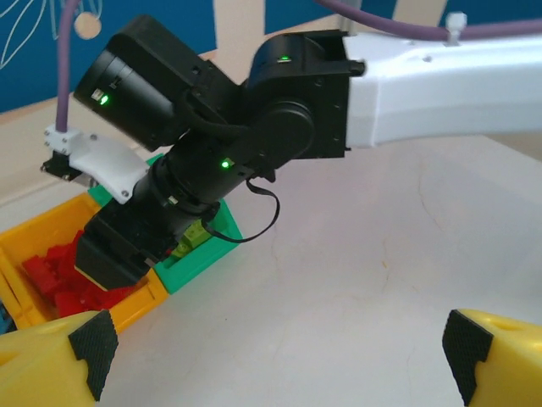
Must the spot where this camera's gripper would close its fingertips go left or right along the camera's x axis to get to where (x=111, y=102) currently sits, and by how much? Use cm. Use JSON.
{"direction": "left", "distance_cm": 10.1}

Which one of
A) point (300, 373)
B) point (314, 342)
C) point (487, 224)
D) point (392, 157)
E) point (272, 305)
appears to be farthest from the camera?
point (392, 157)

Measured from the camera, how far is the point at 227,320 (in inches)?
15.96

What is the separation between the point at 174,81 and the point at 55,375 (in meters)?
0.17

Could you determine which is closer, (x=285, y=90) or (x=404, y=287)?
(x=285, y=90)

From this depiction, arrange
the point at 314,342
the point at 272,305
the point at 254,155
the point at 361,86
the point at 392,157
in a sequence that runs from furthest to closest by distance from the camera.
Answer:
the point at 392,157, the point at 272,305, the point at 314,342, the point at 254,155, the point at 361,86

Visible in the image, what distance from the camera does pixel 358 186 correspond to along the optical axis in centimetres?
58.3

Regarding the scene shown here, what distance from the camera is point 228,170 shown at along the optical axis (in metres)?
0.23

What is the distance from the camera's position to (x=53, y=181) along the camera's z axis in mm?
572

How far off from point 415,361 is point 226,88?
359 millimetres

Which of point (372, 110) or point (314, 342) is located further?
point (314, 342)

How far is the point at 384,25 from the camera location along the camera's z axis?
0.20 metres

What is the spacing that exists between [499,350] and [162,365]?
37.1 centimetres

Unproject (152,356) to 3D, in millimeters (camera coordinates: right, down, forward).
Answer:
(-134, 173, 372)

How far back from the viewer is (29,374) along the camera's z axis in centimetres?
6.4

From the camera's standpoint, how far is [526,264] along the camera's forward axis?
0.48m

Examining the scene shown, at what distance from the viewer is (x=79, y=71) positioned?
0.53 m

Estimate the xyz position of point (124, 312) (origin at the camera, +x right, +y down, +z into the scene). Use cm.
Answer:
(-16.1, 12.0, 36.4)

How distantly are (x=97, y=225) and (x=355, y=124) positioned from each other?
208 millimetres

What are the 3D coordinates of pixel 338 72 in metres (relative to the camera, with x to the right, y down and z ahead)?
(0.036, -0.070, 0.178)

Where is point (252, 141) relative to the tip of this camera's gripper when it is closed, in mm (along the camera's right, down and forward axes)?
(-13, -72, 110)

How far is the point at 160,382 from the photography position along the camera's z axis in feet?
1.16

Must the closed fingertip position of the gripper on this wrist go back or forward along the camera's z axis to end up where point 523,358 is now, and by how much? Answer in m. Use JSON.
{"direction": "back", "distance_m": 0.029}

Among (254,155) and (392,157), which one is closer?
(254,155)

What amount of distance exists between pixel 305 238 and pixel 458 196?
0.29m

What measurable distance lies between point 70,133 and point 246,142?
0.15 meters

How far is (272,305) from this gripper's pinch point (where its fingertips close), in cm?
34.1
